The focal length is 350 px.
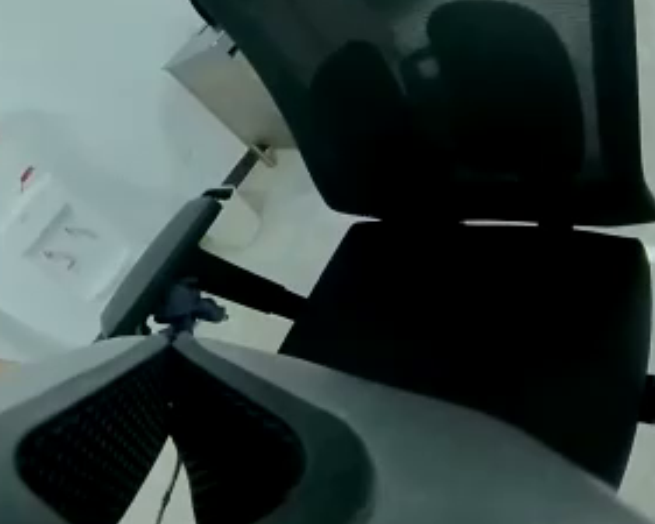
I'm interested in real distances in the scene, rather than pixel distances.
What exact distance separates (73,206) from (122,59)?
790 millimetres

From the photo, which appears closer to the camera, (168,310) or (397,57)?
(397,57)

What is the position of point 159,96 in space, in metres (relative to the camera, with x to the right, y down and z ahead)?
(-0.750, -0.766, 1.392)

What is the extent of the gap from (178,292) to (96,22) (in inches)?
56.45

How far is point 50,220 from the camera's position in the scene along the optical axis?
2.978ft

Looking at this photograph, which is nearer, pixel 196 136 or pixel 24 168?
pixel 24 168

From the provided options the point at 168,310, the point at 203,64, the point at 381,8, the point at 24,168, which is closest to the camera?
the point at 381,8

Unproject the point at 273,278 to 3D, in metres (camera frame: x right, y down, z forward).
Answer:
(-0.204, 0.067, 1.424)

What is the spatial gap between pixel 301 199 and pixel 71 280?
1.014m

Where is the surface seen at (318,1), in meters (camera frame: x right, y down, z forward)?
(0.011, -0.293, 0.348)

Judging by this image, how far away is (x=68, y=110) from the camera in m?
1.122

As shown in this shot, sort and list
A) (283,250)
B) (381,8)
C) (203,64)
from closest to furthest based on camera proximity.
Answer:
(381,8), (203,64), (283,250)

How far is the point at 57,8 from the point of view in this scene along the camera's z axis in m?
0.919

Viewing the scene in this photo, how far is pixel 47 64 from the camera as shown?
984mm

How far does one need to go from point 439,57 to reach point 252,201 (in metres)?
1.455

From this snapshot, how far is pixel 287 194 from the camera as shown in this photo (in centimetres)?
163.7

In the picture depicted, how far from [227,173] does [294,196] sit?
44.6 cm

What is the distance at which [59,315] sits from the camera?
4.506ft

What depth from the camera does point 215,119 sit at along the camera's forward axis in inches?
64.38

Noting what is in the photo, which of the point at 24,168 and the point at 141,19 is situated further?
the point at 141,19

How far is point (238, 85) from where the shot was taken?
1.194m

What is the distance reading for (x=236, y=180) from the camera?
1.828 m

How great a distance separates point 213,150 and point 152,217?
0.475 m
